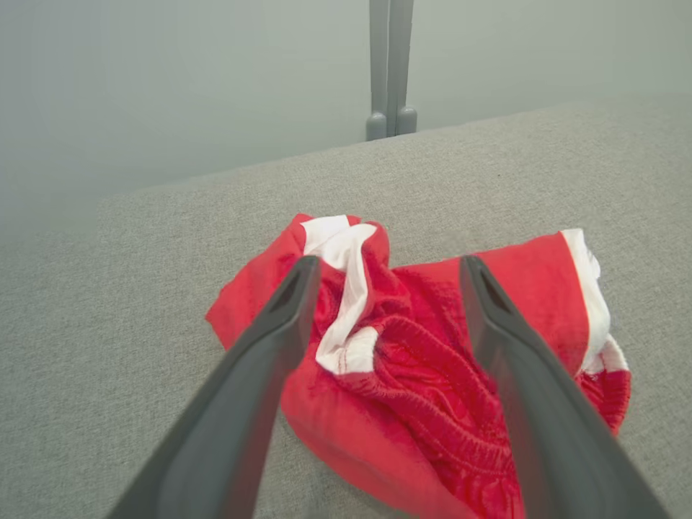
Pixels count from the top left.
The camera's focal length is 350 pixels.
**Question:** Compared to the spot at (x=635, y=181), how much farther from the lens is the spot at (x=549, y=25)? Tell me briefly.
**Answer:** About 30.1 cm.

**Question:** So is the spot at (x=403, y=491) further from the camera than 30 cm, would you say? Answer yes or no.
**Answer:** No

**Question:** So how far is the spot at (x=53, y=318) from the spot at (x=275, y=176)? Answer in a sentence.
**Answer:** My estimate is 21.5 cm.

